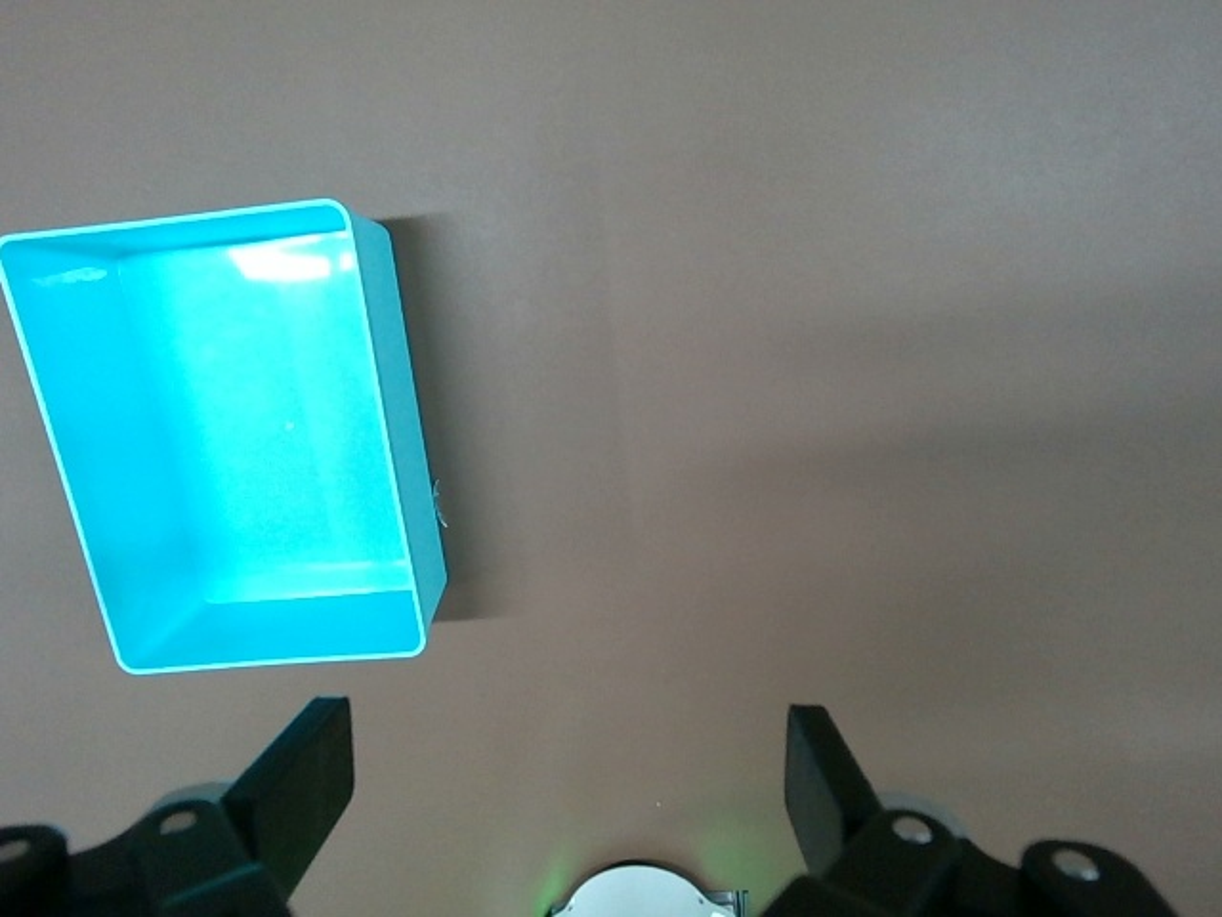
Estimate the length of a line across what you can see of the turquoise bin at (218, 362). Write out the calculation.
Real size ≈ 25.2 cm
Opposite edges: (59, 471), (416, 410)
Size in pixels = √((416 - 59)² + (471 - 410)²) = 362 px
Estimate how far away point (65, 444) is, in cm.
52.3
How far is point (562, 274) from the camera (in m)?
0.57
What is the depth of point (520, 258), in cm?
56.6
